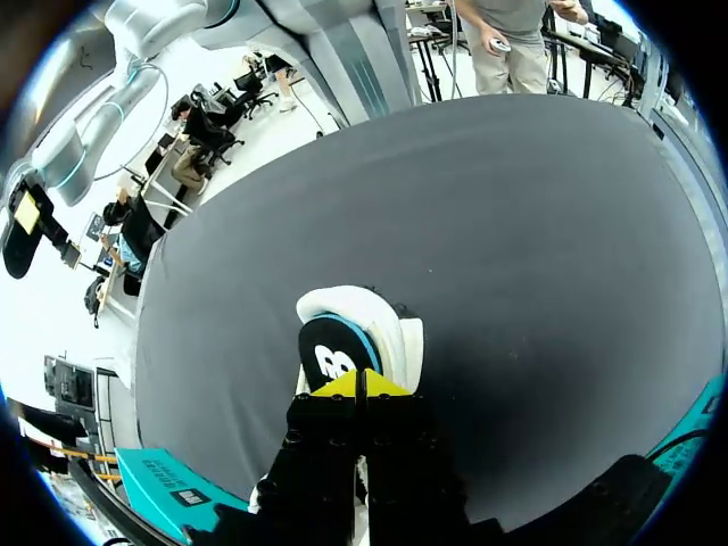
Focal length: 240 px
Does the black insole at [331, 358] or the spot at pixel [226, 253] sit farther from the camera? -> The spot at pixel [226, 253]
For this photo, is the spot at pixel [333, 93] or the spot at pixel [432, 395] closer to the camera? -> The spot at pixel [432, 395]
Estimate the camera's range to the spot at pixel [461, 379]. Report lengths in centimetres. -> 19.9 centimeters
how far apart the black insole at [331, 358] and the spot at pixel [226, 253]
Report lengths in centimetres. -> 36.0 centimeters
How far away from the viewer does the spot at pixel [371, 178] sit (centimetres)? -> 33.2 centimeters
Estimate the real-world distance between the spot at pixel [168, 217] and the spot at pixel [361, 195]. Report lengths in centimetres. -> 353.0 centimeters
Distance of the spot at pixel [168, 217] from the lens (centimetres)? -> 247.9 centimeters
